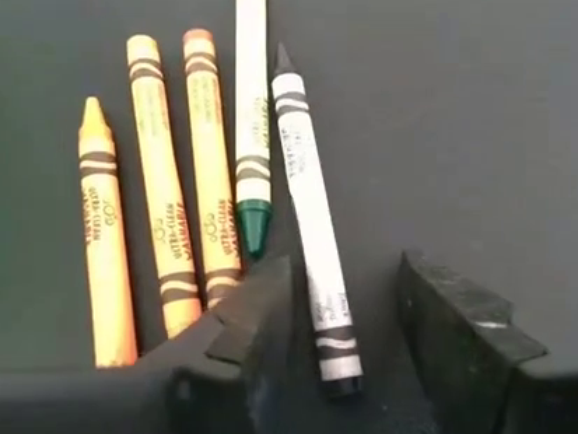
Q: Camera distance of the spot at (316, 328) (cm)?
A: approximately 10.4 cm
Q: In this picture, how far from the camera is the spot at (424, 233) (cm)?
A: approximately 11.2 cm
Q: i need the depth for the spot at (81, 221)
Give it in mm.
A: approximately 117 mm
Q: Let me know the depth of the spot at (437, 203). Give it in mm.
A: approximately 114 mm
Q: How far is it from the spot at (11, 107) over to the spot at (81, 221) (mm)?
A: approximately 42 mm
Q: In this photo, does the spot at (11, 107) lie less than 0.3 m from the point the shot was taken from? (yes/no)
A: yes
